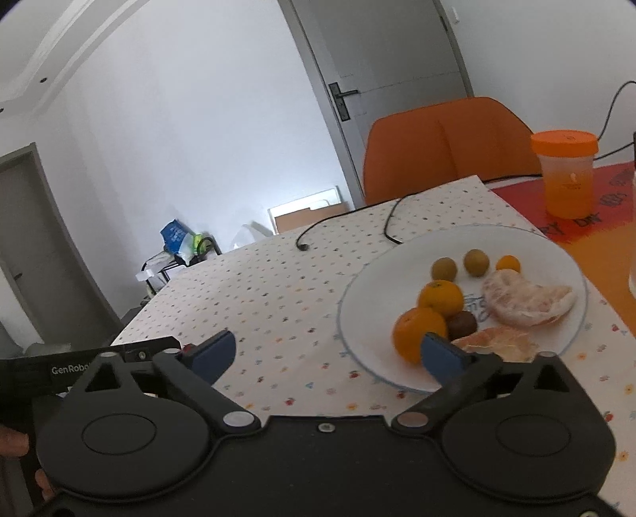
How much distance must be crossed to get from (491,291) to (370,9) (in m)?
1.747

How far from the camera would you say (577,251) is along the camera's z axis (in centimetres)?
24.2

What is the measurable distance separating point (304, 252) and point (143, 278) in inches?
76.22

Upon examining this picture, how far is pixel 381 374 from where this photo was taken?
0.175m

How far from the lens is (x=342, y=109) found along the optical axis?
1.509 meters

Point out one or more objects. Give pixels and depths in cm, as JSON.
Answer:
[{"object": "orange lid", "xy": [565, 144], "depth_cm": 24.7}, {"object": "dark brown fruit", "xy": [463, 322], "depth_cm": 19.6}]

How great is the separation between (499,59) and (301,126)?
114.2 cm

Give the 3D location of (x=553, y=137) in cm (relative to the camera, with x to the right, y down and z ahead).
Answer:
(29.0, -16.1, 27.2)

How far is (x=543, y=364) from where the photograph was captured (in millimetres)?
69

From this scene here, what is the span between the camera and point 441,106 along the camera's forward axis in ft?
2.174

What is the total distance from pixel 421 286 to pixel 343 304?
87mm

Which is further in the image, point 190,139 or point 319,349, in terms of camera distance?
point 190,139

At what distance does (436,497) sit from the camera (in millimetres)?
35

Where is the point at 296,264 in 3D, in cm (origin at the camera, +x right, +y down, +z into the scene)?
(-4.6, 0.1, 44.9)

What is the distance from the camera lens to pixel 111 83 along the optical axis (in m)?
1.471

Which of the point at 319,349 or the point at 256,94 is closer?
the point at 319,349

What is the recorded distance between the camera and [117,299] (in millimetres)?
2419
